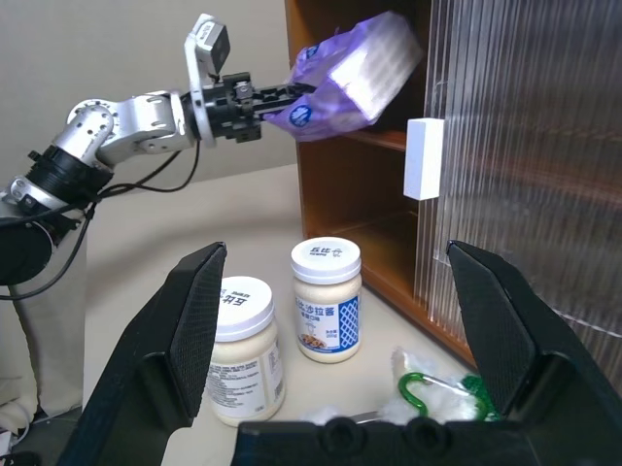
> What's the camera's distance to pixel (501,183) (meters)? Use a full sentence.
Measured from the camera, pixel (501,183) is 0.227 meters away.
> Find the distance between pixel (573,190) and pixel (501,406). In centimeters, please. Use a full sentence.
Measured in 3D, the distance from pixel (573,190) to pixel (501,406) is 16.0 centimeters.
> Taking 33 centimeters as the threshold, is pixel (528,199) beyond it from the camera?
nope
